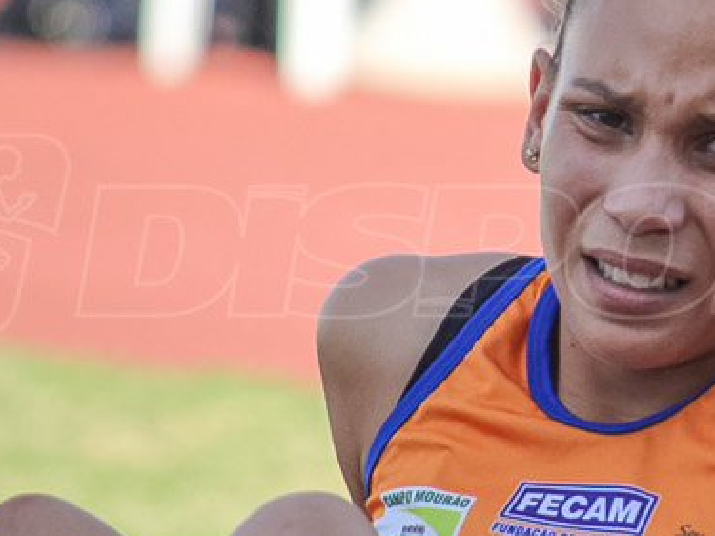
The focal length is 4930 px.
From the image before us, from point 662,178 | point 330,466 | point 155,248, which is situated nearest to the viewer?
point 662,178

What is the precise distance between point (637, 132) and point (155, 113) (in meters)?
10.7

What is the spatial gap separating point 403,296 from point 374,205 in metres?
8.23

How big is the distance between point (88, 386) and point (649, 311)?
609cm

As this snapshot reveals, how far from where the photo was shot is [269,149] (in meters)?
13.8

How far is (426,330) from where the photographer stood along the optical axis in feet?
14.4

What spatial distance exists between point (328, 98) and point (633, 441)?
11242mm

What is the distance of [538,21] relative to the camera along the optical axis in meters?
17.0

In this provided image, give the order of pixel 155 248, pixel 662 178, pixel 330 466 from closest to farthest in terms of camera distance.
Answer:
1. pixel 662 178
2. pixel 330 466
3. pixel 155 248

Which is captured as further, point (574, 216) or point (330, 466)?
point (330, 466)

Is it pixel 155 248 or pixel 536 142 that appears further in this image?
pixel 155 248

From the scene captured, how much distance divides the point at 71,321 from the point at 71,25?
20.7 ft

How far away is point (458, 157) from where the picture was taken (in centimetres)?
1355

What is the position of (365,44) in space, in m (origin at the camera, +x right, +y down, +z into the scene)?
(0.03, -0.75, 16.61)

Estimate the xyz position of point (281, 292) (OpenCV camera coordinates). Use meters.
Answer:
(-0.17, 0.06, 11.25)

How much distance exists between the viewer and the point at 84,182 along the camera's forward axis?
12998 millimetres

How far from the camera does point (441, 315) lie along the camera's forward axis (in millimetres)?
4404

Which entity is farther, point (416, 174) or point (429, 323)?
point (416, 174)

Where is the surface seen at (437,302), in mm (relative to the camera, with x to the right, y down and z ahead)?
(72, 31, 4416)

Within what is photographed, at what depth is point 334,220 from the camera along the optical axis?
477 inches

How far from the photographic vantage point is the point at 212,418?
956 cm

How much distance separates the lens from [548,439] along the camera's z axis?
412 cm

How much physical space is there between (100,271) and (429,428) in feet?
24.4
